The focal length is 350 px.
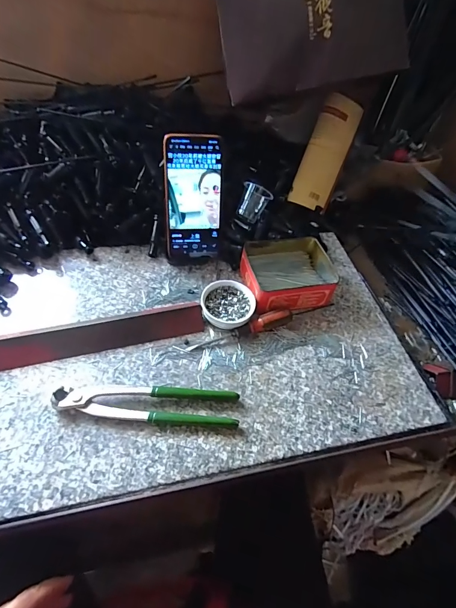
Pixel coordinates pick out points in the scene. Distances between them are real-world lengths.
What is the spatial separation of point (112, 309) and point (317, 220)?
1.305 feet

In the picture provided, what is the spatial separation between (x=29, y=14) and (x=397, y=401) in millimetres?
716

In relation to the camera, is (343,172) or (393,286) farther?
(343,172)

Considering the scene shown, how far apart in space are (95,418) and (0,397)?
0.358ft

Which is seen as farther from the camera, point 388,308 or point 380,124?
point 380,124

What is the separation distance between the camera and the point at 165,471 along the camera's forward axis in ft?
1.18

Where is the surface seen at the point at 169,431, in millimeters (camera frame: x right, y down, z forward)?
(-64, 139, 384)

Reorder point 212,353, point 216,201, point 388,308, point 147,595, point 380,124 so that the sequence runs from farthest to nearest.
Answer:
point 147,595 > point 380,124 > point 388,308 > point 216,201 > point 212,353

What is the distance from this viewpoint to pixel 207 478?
36.2 centimetres

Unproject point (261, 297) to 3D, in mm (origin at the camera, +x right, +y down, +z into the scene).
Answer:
(46, -9, 479)

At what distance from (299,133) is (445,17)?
0.922ft

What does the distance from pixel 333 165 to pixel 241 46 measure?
0.829 feet

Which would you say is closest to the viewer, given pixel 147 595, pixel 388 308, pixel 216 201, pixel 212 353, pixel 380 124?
pixel 212 353

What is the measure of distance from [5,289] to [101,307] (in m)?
0.13

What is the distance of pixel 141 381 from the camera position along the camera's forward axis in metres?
0.42

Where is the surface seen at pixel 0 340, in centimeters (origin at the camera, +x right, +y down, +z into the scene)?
(-26.4, 4.2, 41.0)

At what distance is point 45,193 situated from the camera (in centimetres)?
52.4

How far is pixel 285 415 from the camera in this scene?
411 millimetres

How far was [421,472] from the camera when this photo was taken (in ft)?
2.42

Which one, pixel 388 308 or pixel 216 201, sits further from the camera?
pixel 388 308

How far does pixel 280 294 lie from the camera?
0.48m

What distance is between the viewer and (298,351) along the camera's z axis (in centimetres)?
46.7

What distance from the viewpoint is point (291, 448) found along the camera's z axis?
15.25 inches
